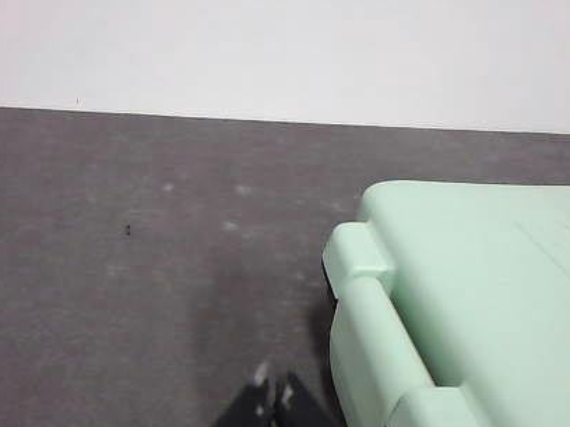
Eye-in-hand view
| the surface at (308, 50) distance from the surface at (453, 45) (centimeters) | 16.7 |
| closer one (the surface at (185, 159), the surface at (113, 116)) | surface at (185, 159) |
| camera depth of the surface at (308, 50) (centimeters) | 70.5 |
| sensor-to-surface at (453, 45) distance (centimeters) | 73.1 |
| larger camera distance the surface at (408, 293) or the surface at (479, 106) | surface at (479, 106) |
